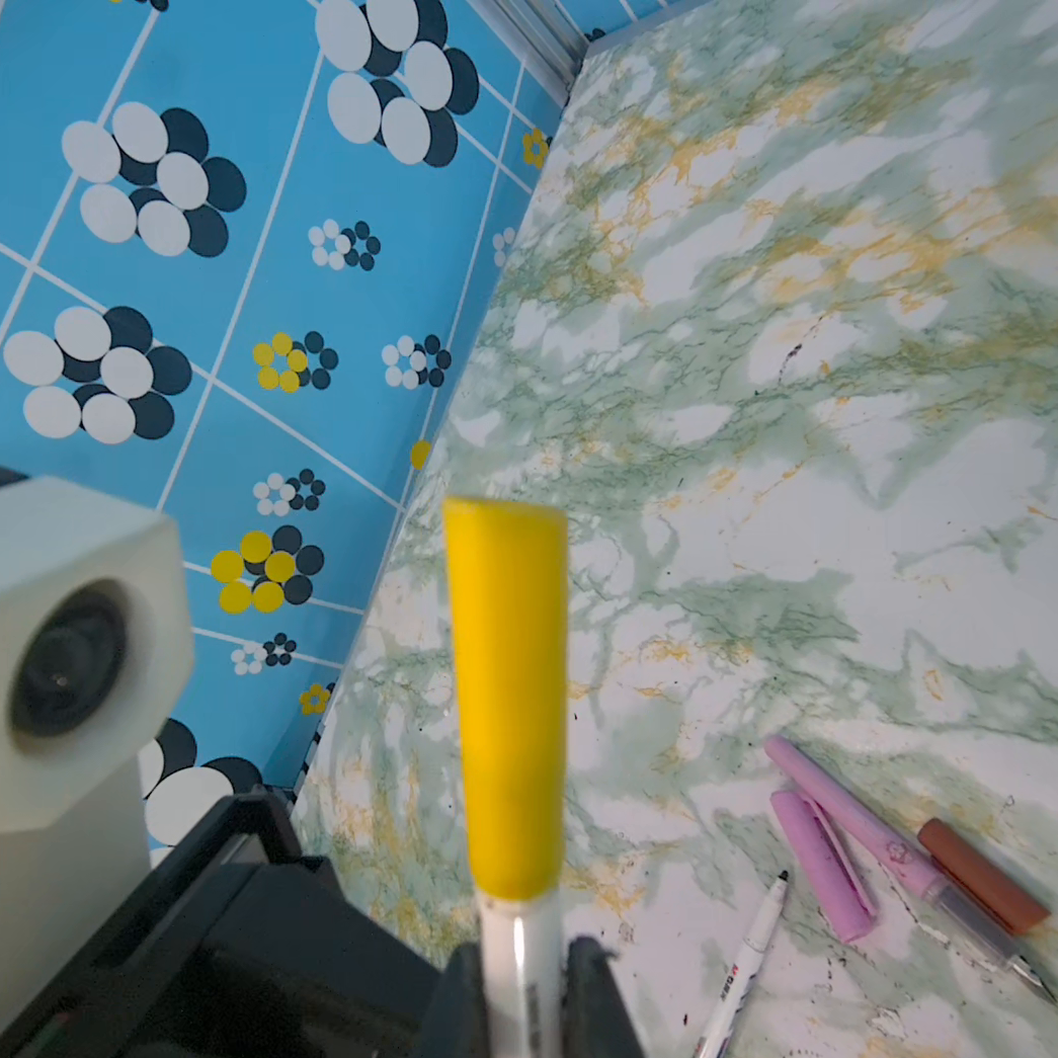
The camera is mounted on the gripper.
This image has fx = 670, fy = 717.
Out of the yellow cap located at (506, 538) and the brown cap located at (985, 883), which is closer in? Pretty sure it's the yellow cap.
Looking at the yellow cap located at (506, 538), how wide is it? Close to 0.4 inches.
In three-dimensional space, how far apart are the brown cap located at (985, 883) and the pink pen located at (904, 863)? Straight line: 1.0 inches.
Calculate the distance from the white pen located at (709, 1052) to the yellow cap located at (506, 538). Close to 12.0 inches.
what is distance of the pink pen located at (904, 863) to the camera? Somewhere near 9.9 inches.
